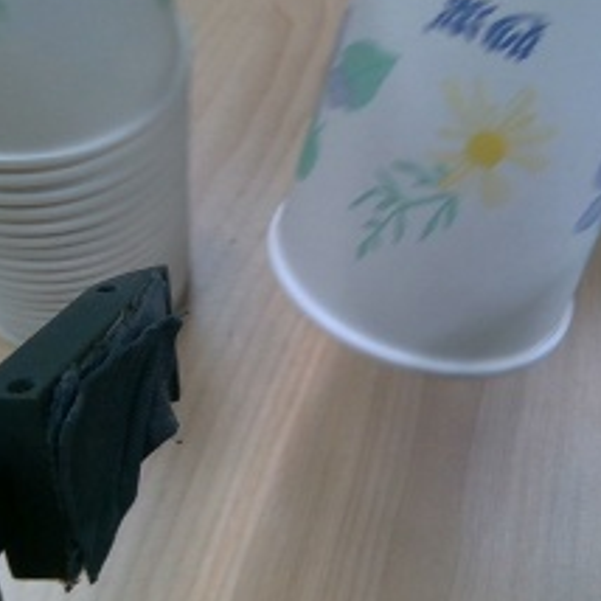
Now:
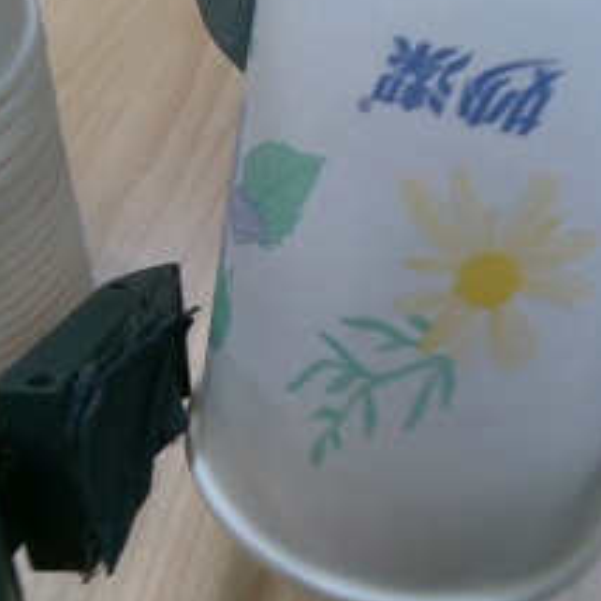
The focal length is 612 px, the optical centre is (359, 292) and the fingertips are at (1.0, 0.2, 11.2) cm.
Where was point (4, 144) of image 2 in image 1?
[147, 155]
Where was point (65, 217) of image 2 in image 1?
[179, 199]
